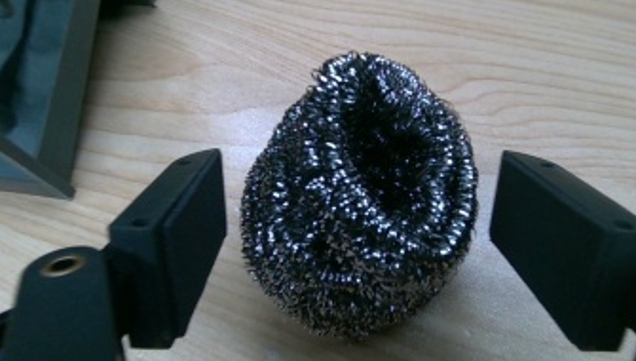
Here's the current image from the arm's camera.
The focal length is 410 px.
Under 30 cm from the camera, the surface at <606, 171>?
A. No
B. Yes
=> B
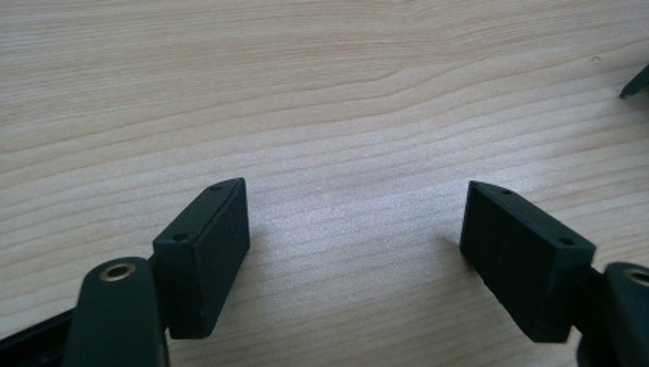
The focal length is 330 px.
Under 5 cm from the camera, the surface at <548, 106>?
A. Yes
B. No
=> B
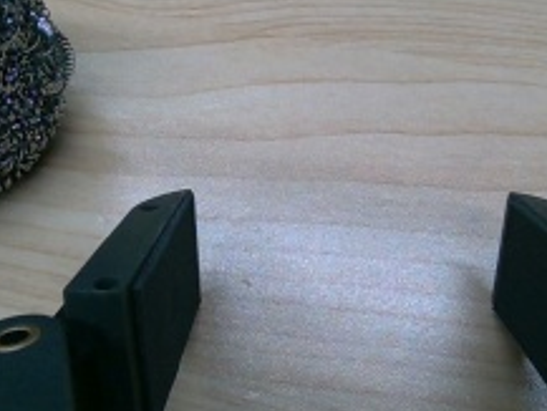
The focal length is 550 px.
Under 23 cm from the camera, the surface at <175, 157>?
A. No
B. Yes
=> B
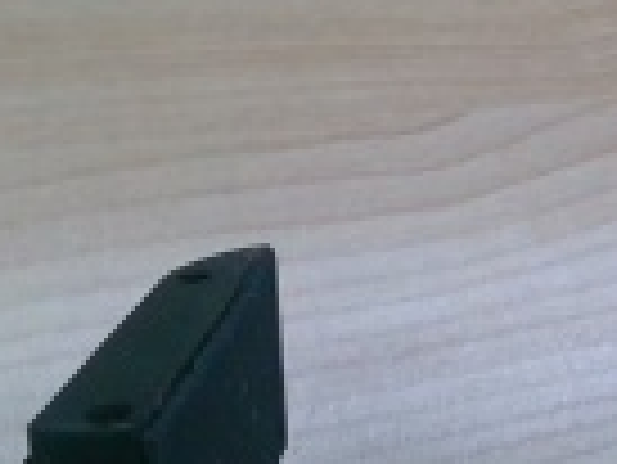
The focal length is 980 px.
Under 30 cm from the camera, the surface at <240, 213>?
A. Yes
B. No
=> A
